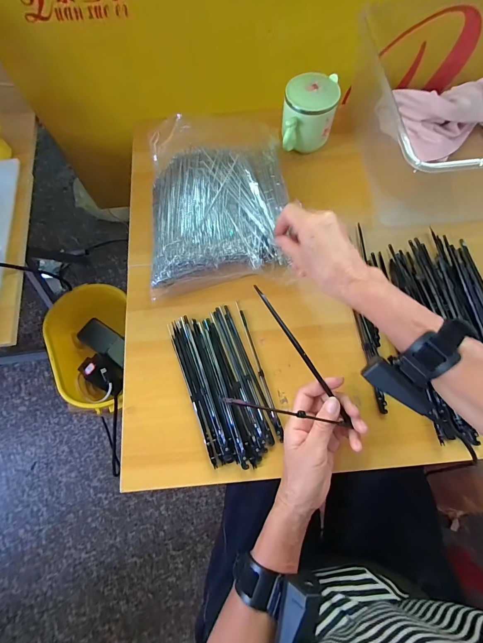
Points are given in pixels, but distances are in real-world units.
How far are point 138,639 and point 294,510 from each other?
73.5 cm

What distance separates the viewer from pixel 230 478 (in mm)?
369

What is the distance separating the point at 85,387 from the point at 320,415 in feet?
1.562

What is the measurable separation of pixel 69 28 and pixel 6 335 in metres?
0.430

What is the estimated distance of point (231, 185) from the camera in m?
0.435

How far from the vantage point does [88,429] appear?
0.887m

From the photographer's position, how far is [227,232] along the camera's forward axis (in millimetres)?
419

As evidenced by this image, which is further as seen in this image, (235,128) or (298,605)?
(235,128)

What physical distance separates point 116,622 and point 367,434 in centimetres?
80.0

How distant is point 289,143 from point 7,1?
40.7 cm

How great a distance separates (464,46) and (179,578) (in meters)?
1.201

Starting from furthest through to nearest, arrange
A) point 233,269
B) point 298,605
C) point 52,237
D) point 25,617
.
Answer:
1. point 52,237
2. point 25,617
3. point 233,269
4. point 298,605

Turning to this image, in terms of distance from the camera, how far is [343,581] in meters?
0.369

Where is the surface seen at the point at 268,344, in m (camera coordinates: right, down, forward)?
(0.036, 0.030, 0.420)

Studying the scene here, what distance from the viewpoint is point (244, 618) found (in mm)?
308

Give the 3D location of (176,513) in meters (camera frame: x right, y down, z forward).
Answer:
(-0.167, 0.496, 0.810)

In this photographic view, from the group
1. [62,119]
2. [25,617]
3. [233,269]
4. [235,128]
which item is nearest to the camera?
[233,269]

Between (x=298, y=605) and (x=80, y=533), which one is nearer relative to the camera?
(x=298, y=605)

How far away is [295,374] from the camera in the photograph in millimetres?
406

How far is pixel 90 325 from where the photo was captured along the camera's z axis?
0.638m

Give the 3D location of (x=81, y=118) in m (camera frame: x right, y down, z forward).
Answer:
(-0.274, -0.349, 0.540)

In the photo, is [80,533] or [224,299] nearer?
[224,299]

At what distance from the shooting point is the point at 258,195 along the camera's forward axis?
0.432 metres
